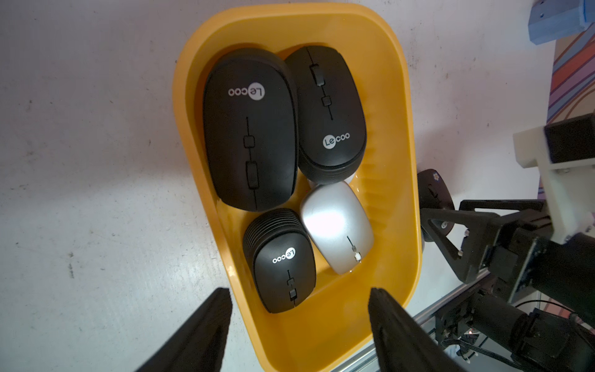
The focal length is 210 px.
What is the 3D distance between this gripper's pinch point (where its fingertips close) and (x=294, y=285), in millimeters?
101

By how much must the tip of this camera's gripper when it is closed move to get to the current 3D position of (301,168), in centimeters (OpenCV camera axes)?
(0.3, -6.1, 6.5)

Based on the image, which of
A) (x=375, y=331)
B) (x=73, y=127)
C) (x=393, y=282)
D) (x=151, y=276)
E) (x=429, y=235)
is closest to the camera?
(x=375, y=331)

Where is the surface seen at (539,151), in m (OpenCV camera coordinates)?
(0.209, -0.025, 0.179)

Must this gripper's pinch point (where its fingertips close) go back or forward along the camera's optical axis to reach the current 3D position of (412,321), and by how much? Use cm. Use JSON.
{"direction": "back", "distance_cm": 2.4}

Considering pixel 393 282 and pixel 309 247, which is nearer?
pixel 309 247

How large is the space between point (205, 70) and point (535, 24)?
506 millimetres

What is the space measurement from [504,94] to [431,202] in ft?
0.790

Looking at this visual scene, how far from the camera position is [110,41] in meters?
0.136

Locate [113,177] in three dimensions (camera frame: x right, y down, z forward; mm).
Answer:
(-130, -3, 146)

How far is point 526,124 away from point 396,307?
50.2 cm

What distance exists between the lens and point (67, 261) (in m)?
0.143

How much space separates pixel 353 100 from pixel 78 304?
0.792 feet

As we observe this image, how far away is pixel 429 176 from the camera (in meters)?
0.263

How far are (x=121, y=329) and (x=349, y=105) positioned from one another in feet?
0.779

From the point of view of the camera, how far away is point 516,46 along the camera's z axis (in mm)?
328

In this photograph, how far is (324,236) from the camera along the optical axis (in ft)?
0.625

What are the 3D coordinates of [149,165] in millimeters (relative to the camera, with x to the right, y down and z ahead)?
(-110, -12, 154)

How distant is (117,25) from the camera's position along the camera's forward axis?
0.136 meters

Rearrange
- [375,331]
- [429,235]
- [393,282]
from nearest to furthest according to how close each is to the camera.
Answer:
[375,331], [393,282], [429,235]

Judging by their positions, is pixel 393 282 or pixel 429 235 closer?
pixel 393 282

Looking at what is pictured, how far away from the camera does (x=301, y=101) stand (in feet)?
0.472

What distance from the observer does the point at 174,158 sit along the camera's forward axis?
0.160 metres

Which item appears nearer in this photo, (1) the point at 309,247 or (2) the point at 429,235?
(1) the point at 309,247

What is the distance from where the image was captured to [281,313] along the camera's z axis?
0.660ft

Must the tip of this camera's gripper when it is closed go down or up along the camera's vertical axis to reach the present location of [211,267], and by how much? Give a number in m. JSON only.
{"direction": "down", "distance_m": 0.020}

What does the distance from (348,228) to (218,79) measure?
0.153 meters
